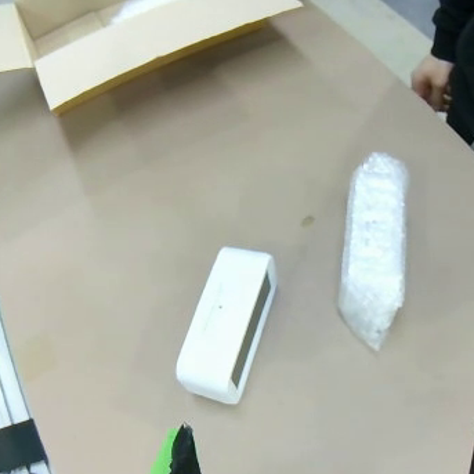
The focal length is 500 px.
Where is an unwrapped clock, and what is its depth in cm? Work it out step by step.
Position in the image: (227, 325)
Edges: (203, 397), (250, 250)
Size in the image = √((250 − 203)² + (397 − 250)²) = 154 px
Actual size ≈ 13.8 cm
Distance from the camera = focal length × actual size ÷ size in the image = 500 × 13.8 ÷ 154 = 44.8 cm
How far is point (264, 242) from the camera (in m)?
0.54
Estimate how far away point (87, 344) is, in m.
0.49
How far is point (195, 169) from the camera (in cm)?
58.6
